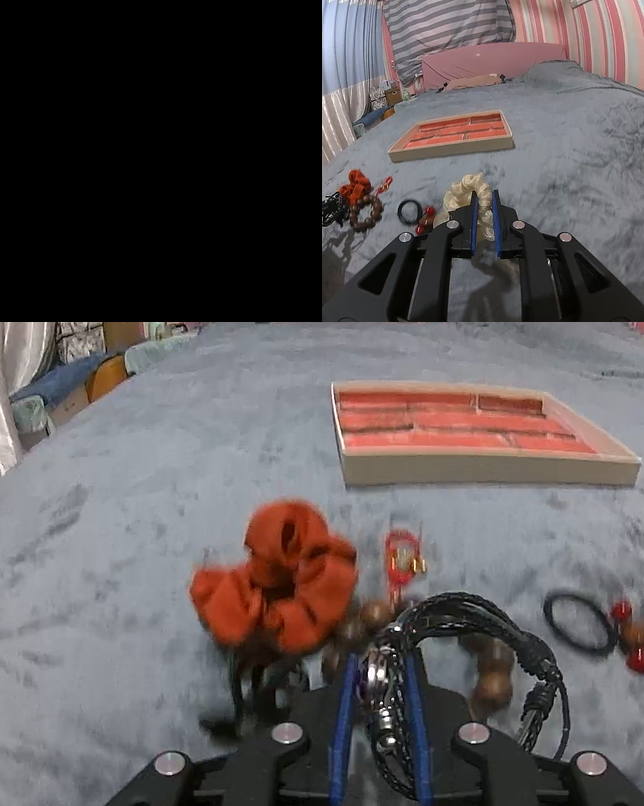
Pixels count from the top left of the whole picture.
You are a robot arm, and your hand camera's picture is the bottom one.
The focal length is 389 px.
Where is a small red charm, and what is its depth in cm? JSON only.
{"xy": [403, 557], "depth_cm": 26.4}
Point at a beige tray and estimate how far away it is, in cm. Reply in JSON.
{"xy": [488, 472], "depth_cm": 33.8}
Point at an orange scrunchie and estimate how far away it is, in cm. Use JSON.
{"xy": [276, 585], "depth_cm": 21.0}
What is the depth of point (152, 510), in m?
0.301
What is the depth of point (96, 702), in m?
0.161
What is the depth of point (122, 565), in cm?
24.5
